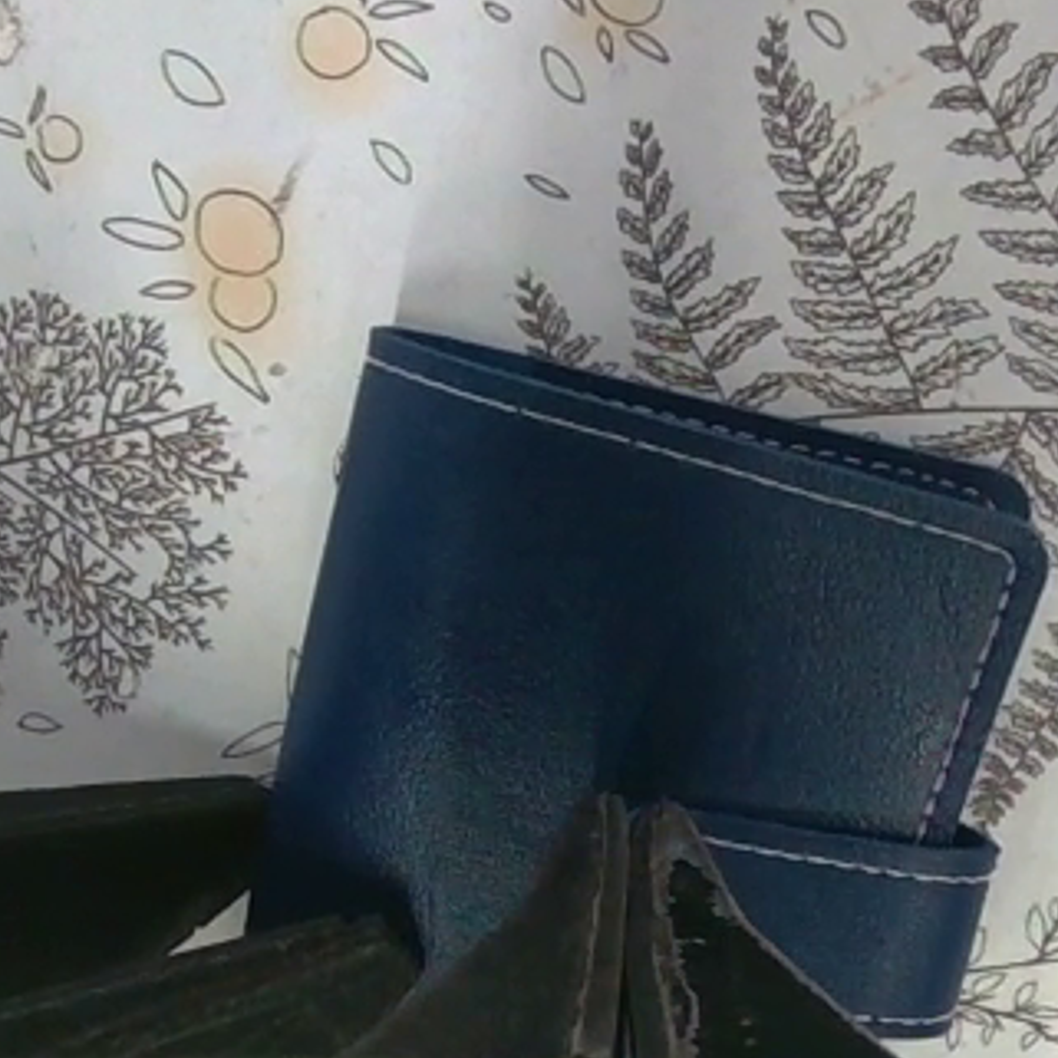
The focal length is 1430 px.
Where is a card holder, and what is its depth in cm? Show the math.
Position in the image: (680, 598)
Endpoints: (311, 622), (974, 767)
Span in pixels = √((974 - 311)² + (767 - 622)²) = 679 px
Physical span ≈ 7.6 cm
Distance from the camera = focal length × physical span / span in pixels = 1430 × 7.6 / 679 = 16.0 cm
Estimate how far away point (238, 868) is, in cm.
17.6
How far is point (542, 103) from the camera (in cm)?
16.0
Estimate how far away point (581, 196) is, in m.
0.16
